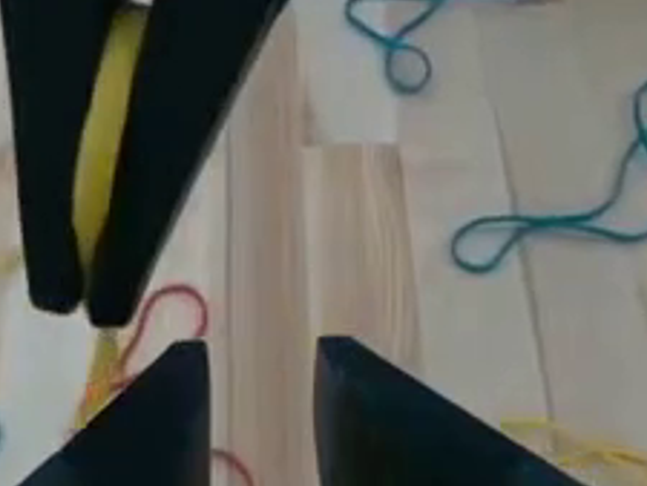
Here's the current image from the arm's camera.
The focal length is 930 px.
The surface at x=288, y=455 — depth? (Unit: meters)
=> The depth is 0.360 m.
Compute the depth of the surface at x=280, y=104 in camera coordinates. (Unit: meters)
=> Around 0.446 m.
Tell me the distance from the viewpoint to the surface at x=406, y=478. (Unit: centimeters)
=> 7.7 cm.
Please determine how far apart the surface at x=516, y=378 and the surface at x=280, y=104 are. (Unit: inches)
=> About 6.5 in, straight-line.
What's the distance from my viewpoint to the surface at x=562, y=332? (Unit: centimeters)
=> It's 38.7 cm away.
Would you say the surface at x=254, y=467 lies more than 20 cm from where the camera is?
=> Yep.
